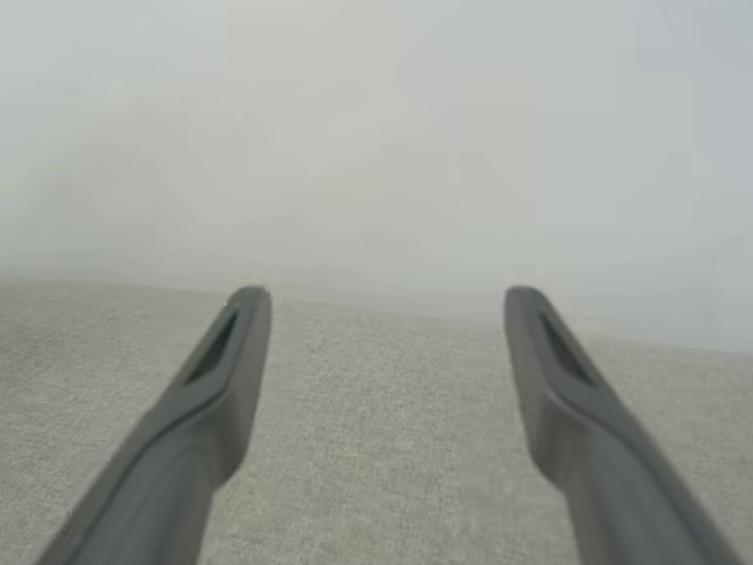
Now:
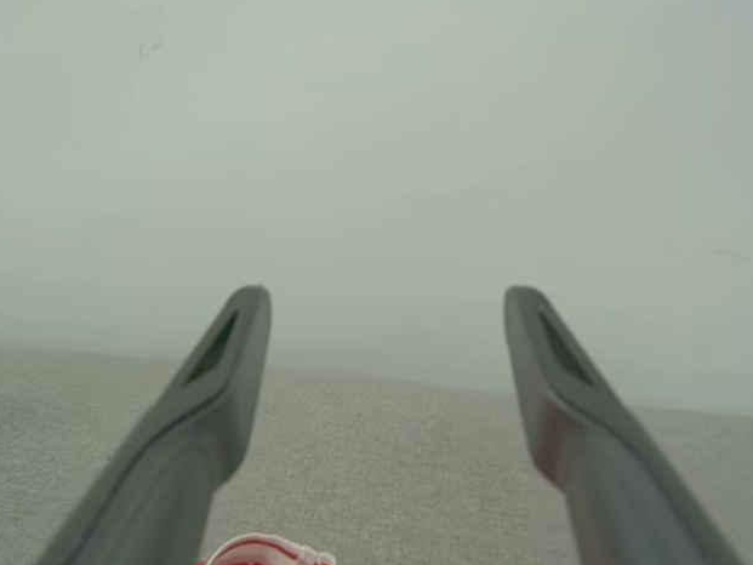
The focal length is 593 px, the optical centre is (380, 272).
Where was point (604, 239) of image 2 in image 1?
[703, 162]
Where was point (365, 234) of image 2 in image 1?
[423, 157]
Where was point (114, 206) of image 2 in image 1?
[148, 128]
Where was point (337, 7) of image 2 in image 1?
out of view
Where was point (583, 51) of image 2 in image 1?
out of view
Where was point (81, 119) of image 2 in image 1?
[110, 29]
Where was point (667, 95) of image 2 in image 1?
out of view
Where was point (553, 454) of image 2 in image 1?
on the gripper
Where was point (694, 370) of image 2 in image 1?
out of view
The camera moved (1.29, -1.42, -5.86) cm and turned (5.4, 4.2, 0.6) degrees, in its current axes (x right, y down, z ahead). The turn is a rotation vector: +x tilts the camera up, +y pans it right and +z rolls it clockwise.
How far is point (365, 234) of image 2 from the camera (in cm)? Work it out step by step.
In image 1: (423, 157)
Lens distortion: small
Without the rotation = (423, 157) rotated by (-5.4, -4.2, -0.6) degrees = (378, 214)
Disparity in y = 214 - 234 = -20 px
Pixels from centre = 214 - 272 = -58 px
Depth = (focal length * move down - pixels from centre * move ahead) / disparity = (593 * (-1.42) - (-58) * (-5.86)) / (-20) = (-842.06 - 339.88) / (-20) = -1181.94 / (-20) = 59.1 cm
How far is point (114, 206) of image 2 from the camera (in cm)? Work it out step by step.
In image 1: (148, 128)
Lens distortion: small
Without the rotation = (148, 128) rotated by (-5.4, -4.2, -0.6) degrees = (100, 185)
Disparity in y = 185 - 206 = -21 px
Pixels from centre = 185 - 272 = -87 px
Depth = (focal length * move down - pixels from centre * move ahead) / disparity = (593 * (-1.42) - (-87) * (-5.86)) / (-21) = (-842.06 - 509.82) / (-21) = -1351.88 / (-21) = 64.4 cm
